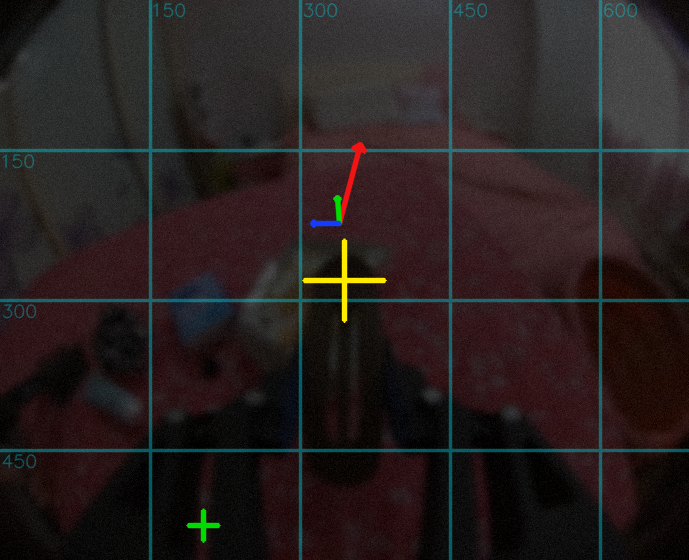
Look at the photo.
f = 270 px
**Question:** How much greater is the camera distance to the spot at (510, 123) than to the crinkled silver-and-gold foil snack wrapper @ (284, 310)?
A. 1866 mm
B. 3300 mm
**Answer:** A.

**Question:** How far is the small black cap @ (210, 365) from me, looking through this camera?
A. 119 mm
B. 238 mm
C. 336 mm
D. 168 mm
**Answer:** D.

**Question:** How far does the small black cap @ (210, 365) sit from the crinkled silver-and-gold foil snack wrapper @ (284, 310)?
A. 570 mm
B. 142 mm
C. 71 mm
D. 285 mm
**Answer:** C.

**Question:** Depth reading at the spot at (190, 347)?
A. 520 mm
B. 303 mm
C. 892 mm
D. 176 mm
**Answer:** D.

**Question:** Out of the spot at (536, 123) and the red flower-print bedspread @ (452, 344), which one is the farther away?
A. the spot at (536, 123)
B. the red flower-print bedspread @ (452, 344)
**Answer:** A.

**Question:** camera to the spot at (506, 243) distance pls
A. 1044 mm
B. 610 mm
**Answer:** B.

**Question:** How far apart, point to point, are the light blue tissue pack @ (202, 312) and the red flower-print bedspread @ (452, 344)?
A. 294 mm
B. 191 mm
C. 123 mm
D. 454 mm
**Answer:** B.

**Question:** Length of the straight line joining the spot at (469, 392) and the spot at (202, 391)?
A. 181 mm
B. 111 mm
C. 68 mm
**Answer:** A.

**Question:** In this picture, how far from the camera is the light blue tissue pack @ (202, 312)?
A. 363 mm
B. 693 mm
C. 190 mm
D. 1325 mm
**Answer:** C.

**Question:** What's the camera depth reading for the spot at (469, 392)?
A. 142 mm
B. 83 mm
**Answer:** A.

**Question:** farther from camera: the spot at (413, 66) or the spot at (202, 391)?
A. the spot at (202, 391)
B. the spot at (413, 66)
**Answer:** B.

